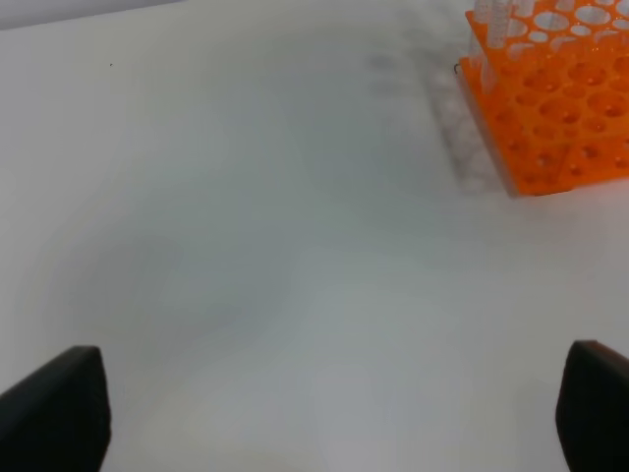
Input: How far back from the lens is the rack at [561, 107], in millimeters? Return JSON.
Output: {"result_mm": 440}
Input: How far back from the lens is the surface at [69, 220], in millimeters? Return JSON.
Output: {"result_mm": 479}
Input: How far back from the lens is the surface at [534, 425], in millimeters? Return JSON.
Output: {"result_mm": 355}
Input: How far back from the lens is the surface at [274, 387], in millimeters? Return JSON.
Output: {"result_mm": 380}
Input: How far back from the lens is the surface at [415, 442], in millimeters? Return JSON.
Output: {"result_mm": 353}
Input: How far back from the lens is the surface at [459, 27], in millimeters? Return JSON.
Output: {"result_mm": 605}
